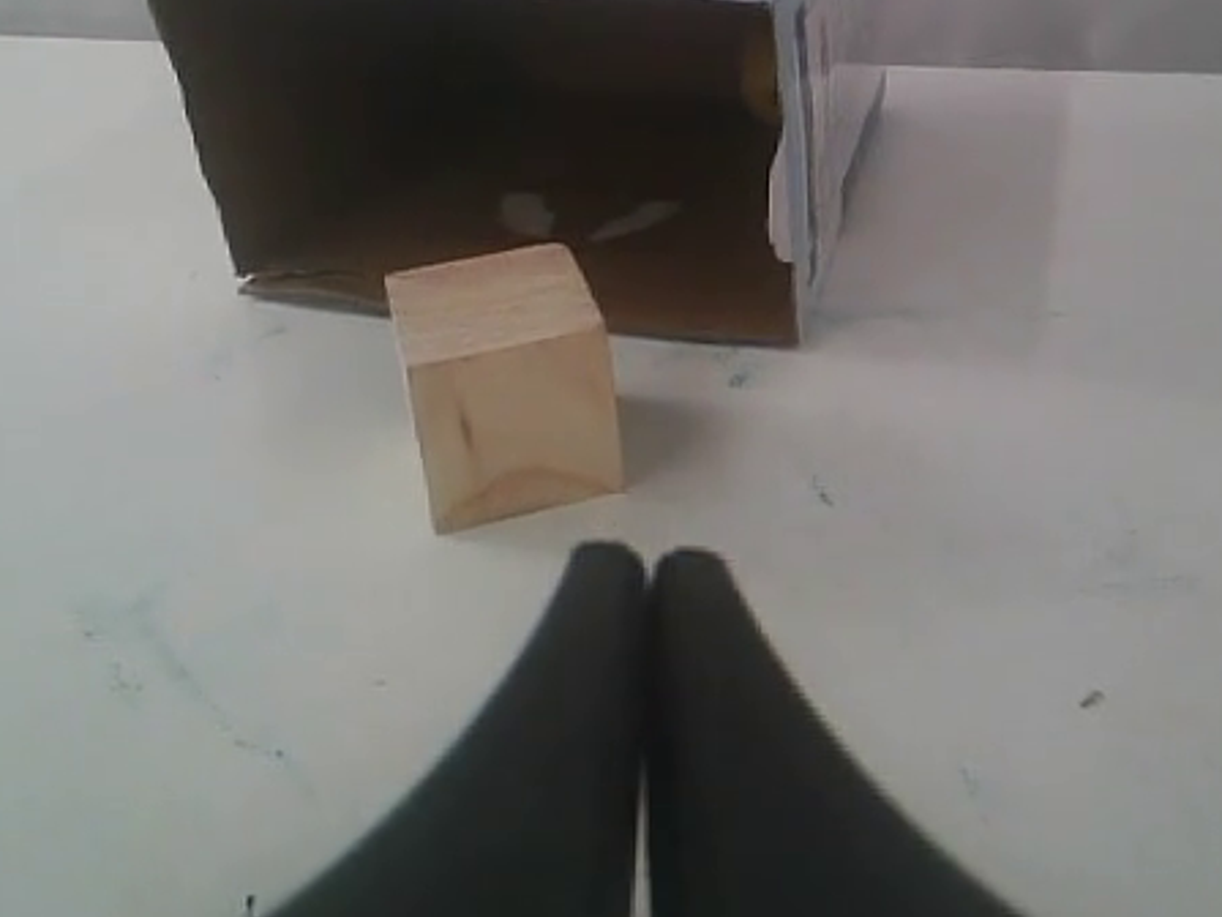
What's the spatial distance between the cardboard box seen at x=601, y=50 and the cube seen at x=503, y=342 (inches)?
~4.8 in
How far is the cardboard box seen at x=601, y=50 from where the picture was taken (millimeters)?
~457 mm
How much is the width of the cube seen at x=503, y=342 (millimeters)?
~60 mm
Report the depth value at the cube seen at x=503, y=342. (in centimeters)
~38.7 cm
